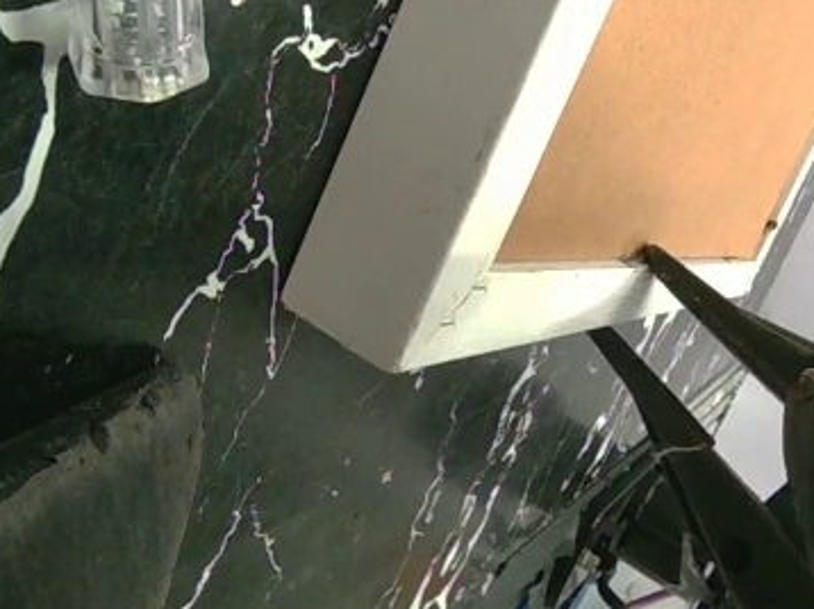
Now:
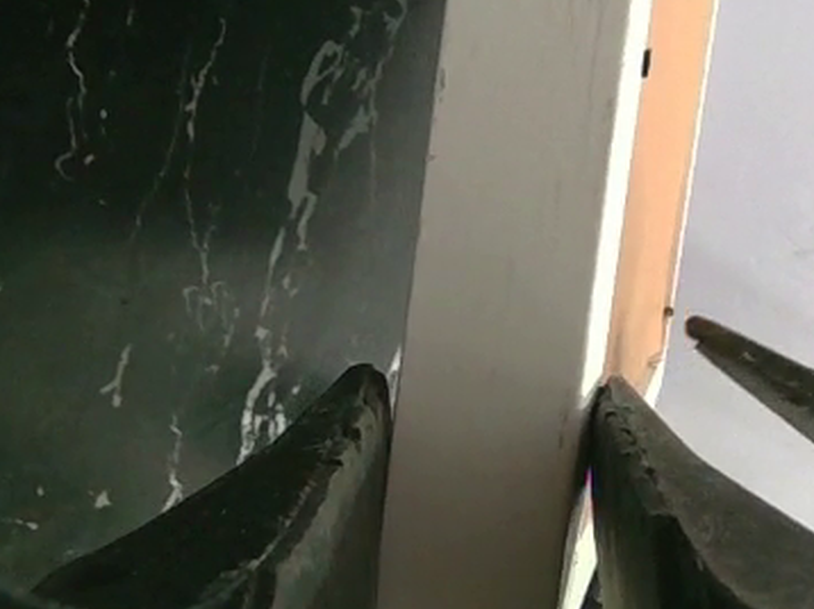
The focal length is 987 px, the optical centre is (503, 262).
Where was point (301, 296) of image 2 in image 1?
hidden
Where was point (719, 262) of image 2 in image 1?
out of view
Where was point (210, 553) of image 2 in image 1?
on the gripper
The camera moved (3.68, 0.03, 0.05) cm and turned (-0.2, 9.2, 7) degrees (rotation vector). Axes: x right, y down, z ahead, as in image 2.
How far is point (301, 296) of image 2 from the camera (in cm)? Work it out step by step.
Same point in image 1: hidden, so can't triangulate
Depth by eye ≈ 31.4 cm
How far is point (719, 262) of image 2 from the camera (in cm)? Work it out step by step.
Same point in image 1: out of view, so can't triangulate
Depth by eye ≈ 84.8 cm
